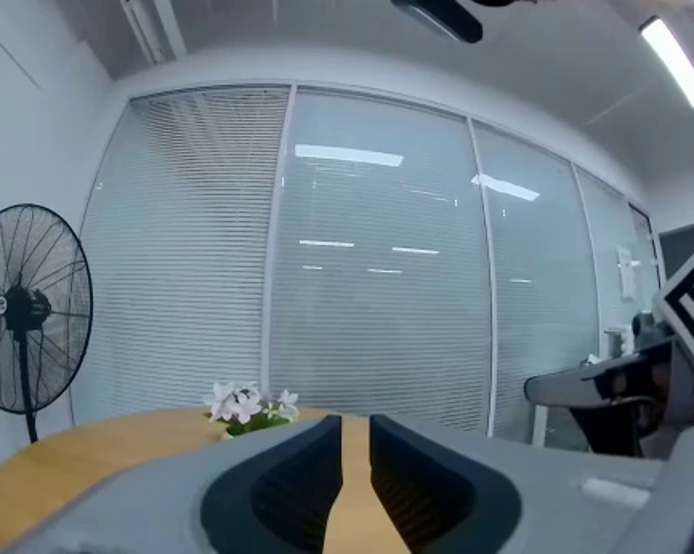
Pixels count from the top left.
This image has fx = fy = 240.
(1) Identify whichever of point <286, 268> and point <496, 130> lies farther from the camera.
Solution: point <496, 130>
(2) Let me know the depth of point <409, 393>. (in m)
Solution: 0.986
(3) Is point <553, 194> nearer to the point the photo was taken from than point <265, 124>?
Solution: no
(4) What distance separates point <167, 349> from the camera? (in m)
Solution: 0.860
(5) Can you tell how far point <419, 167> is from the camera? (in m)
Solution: 1.216
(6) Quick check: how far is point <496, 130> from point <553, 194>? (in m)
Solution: 0.619
